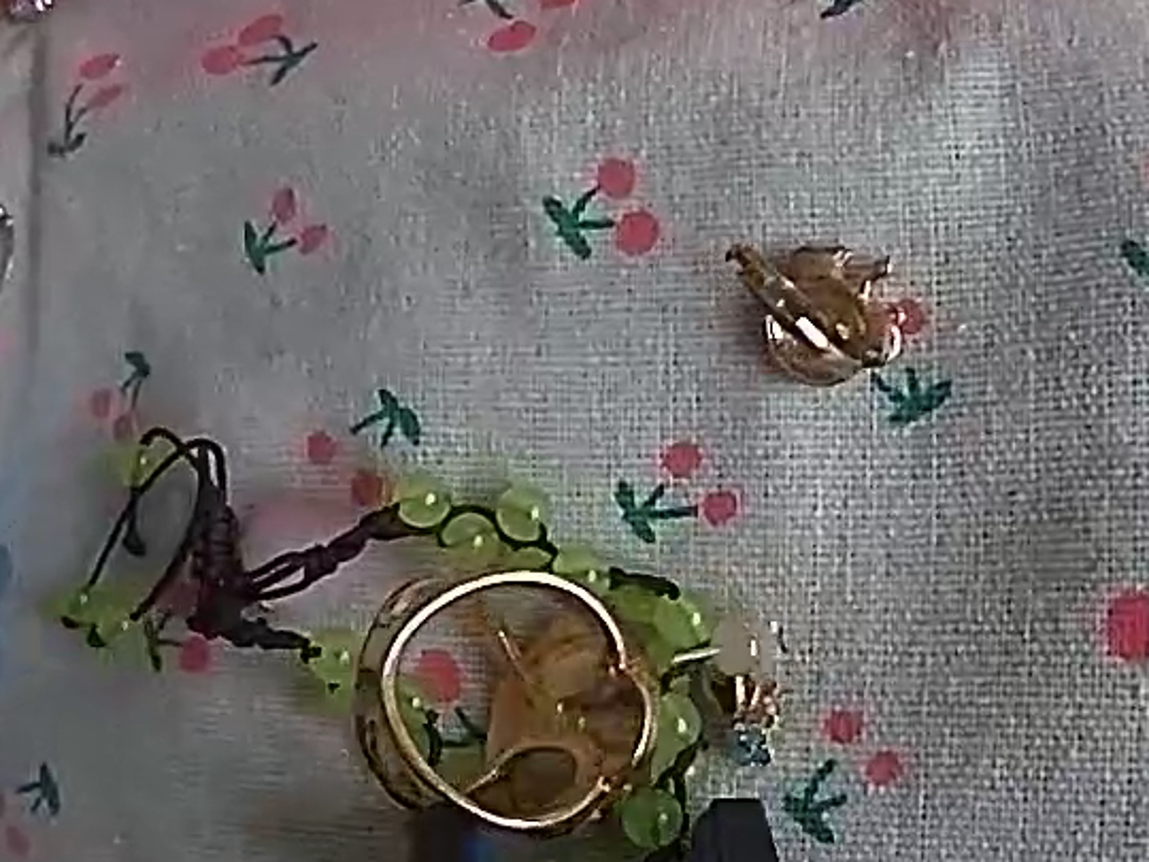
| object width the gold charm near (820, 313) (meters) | 0.013 |
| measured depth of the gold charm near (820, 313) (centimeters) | 12.5 |
